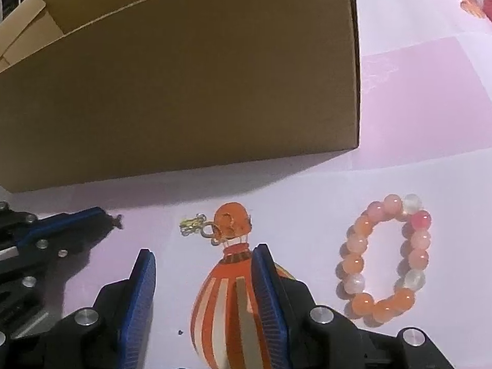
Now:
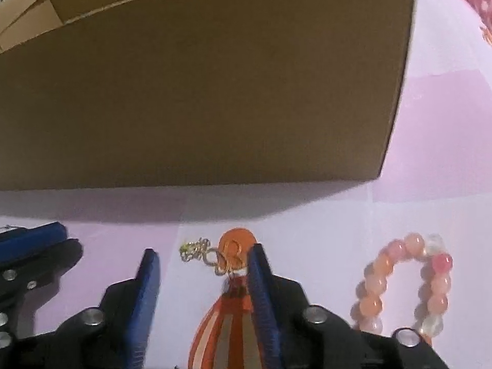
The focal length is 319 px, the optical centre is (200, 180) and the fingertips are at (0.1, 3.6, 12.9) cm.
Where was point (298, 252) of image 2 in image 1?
[286, 220]
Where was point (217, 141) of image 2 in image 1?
[202, 126]
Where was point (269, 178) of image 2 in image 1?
[256, 155]
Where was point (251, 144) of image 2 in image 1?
[232, 126]
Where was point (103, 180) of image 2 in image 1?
[108, 172]
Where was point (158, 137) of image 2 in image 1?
[149, 128]
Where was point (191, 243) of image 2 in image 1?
[189, 219]
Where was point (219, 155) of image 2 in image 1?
[206, 139]
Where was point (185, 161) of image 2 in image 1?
[177, 146]
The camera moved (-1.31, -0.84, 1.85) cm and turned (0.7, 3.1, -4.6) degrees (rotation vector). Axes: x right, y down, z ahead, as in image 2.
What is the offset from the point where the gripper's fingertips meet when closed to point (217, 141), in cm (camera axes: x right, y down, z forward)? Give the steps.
In image 1: (202, 126)
Lens distortion: small
Corrected for the turn = (202, 126) rotated by (-0.7, -3.1, 4.6) degrees = (189, 130)
Parallax in x = 189 - 217 = -28 px
Pixels from centre = 189 - 200 = -11 px
Depth = (focal length * move right - pixels from centre * move ahead) / parallax = (319 * (-1.31) - (-11) * 1.85) / (-28) = (-417.89 - (-20.35)) / (-28) = -397.54 / (-28) = 14.2 cm
Right of the camera = (x - centre x) * depth / focal length = (217 - 200) * 14.2 / 319 = 0.8 cm
Down from the camera = (y - centre y) * depth / focal length = (141 - 180) * 14.2 / 319 = -1.7 cm
Offset = (right, down, depth) - fingertips = (0.8, -1.7, 14.2) - (0.1, 3.6, 12.9) = (0.7, -5.3, 1.3) cm
If I closed now, would that point be between the fingertips? no
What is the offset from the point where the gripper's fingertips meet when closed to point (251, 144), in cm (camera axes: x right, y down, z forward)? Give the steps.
In image 1: (232, 126)
Lens distortion: small
Corrected for the turn = (232, 126) rotated by (-0.7, -3.1, 4.6) degrees = (219, 132)
Parallax in x = 219 - 251 = -32 px
Pixels from centre = 219 - 200 = 19 px
Depth = (focal length * move right - pixels from centre * move ahead) / parallax = (319 * (-1.31) - 19 * 1.85) / (-32) = (-417.89 - 35.15) / (-32) = -453.04 / (-32) = 14.2 cm
Right of the camera = (x - centre x) * depth / focal length = (251 - 200) * 14.2 / 319 = 2.3 cm
Down from the camera = (y - centre y) * depth / focal length = (144 - 180) * 14.2 / 319 = -1.6 cm
Offset = (right, down, depth) - fingertips = (2.3, -1.6, 14.2) - (0.1, 3.6, 12.9) = (2.2, -5.2, 1.3) cm
If I closed now, would that point be between the fingertips? no
